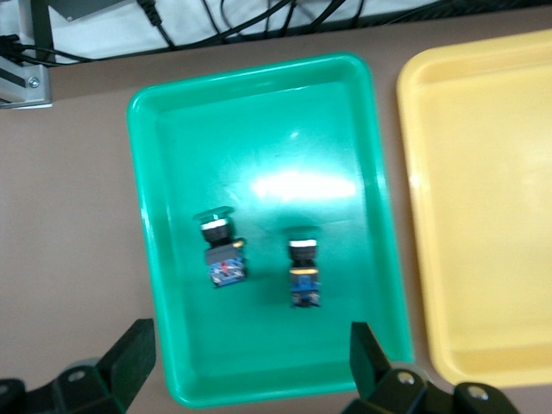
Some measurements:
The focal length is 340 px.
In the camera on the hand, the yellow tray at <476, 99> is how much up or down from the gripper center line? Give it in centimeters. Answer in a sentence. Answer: For the arm to point straight at the yellow tray at <476, 99>, its up/down shift in the gripper's own frame is 15.1 centimeters up.
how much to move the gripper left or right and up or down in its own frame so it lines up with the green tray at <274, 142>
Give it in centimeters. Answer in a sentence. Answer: It's 0.9 centimeters right and 10.7 centimeters up in the gripper's frame.
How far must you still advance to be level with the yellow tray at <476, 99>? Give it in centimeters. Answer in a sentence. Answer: The approach-axis offset between the TCP and the yellow tray at <476, 99> is 19.7 centimeters.
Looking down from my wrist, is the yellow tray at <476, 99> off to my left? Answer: no
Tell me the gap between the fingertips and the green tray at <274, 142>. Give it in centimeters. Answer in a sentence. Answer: The green tray at <274, 142> is located 23.4 centimeters from the end effector's fingertips.
